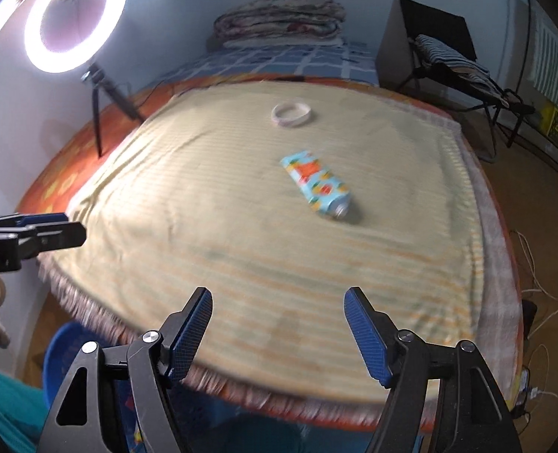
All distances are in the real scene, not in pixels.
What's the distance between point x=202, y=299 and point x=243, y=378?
4 in
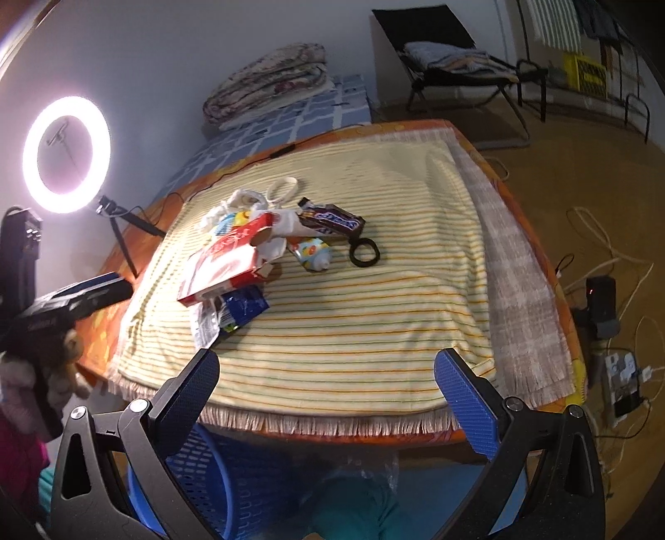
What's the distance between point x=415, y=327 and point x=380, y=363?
2 in
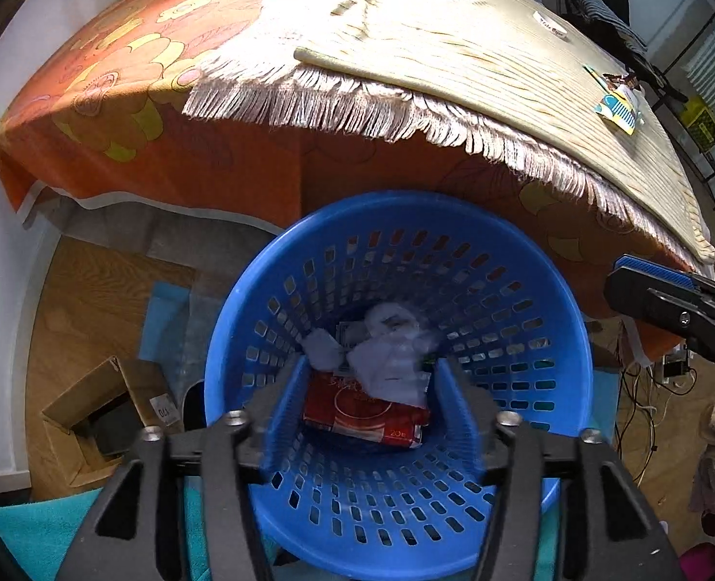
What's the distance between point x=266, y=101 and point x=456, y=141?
4 in
